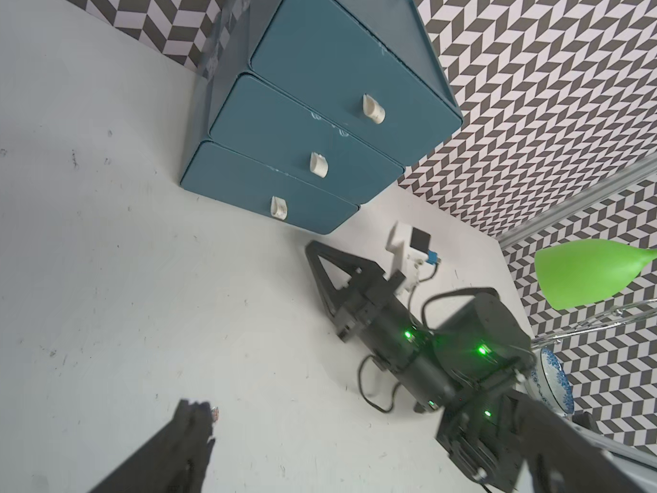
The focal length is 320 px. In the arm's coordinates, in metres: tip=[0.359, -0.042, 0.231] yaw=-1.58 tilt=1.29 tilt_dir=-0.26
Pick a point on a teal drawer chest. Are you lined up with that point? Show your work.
Teal drawer chest: pixel (323, 104)
Where the gripper would land if it went straight down: (139, 473)
Error right in the image ≈ 0.010 m
Error up in the image ≈ 0.223 m
Image right, in the arm's axes = (cos(yaw), sin(yaw)) = (cos(-1.58), sin(-1.58)) = (-0.009, -1.000)
Image up, in the arm's axes = (-sin(yaw), cos(yaw)) = (1.000, -0.009)
Move = error right × image right + error up × image up = 0.010 × (-0.009, -1.000) + 0.223 × (1.000, -0.009) = (0.223, -0.012) m
Goal = tip + move = (0.359, -0.042) + (0.223, -0.012) = (0.582, -0.054) m
Length of the move = √(0.223² + (-0.012)²) = 0.223 m
Lined up (within 0.02 m)? 0.223 ≥ 0.02, so no
